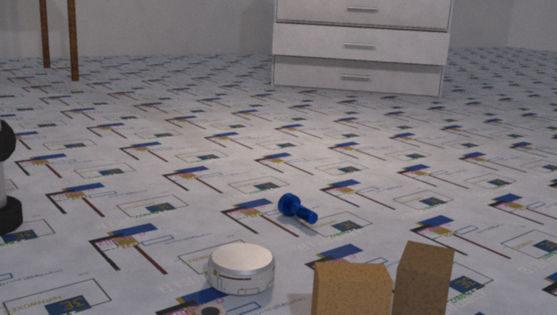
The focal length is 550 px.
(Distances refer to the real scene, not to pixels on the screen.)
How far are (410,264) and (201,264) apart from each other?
30.0cm

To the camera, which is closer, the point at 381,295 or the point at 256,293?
the point at 381,295

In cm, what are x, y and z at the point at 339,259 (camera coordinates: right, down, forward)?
(8.6, 14.5, 78.1)

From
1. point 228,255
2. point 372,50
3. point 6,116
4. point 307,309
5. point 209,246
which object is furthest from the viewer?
point 372,50

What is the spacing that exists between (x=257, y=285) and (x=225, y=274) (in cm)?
4.1

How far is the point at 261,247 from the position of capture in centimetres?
72.6

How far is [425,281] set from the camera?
21.95 inches

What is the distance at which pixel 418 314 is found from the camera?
0.569 m

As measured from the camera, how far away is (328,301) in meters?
0.562

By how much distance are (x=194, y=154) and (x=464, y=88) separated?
1.596 m

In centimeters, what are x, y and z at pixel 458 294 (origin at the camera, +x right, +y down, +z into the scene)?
(23.1, 17.5, 70.4)

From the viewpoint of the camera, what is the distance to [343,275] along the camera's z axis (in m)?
0.567

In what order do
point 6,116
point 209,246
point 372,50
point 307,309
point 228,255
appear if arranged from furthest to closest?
point 372,50 > point 6,116 > point 209,246 > point 228,255 > point 307,309

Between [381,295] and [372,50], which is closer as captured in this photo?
[381,295]

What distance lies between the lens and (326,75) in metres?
2.190

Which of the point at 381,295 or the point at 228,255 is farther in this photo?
the point at 228,255

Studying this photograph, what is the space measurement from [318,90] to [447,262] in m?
1.669

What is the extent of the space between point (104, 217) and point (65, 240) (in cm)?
9.4

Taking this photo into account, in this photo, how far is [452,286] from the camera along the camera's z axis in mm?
723

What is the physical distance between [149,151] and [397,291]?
2.660 feet

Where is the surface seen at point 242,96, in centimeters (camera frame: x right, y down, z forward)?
(-12.9, -21.9, 197.9)

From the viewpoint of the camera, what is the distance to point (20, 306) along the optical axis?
0.629 meters

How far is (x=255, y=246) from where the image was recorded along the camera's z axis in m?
0.728
